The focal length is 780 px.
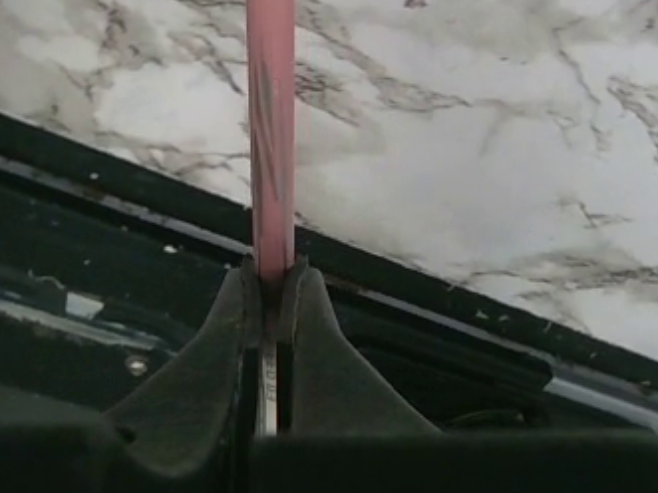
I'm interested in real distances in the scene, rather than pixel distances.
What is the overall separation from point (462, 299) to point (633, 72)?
130 mm

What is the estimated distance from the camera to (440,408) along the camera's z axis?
0.402m

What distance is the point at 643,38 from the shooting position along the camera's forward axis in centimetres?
26.7

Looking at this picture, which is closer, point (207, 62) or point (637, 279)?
point (207, 62)

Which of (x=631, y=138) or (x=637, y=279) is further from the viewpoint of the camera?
(x=637, y=279)

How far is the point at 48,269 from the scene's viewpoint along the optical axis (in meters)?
0.335

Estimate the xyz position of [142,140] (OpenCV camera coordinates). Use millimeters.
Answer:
(-70, -40, 288)

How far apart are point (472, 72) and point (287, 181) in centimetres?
16.7

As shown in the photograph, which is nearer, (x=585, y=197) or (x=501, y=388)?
(x=585, y=197)

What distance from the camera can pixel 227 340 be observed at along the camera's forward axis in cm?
10.3

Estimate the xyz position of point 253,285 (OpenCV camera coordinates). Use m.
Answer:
(-0.013, 0.006, 0.130)

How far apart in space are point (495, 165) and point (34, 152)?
0.583ft

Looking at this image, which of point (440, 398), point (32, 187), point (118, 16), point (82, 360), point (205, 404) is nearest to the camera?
point (205, 404)

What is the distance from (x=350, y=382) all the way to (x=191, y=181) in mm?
225

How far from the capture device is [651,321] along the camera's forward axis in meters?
0.376

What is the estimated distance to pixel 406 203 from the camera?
316 millimetres

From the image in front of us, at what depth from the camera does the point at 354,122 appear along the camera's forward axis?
287 millimetres

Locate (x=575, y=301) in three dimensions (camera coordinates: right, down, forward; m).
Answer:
(0.113, 0.024, 0.363)

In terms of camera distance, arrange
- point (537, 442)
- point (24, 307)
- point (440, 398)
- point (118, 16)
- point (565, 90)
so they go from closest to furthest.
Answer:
point (537, 442), point (118, 16), point (565, 90), point (24, 307), point (440, 398)

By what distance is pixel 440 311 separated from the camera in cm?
36.6

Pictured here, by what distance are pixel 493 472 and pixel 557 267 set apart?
1.070 feet

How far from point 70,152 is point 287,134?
0.648 feet

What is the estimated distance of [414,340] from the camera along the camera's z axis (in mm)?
375
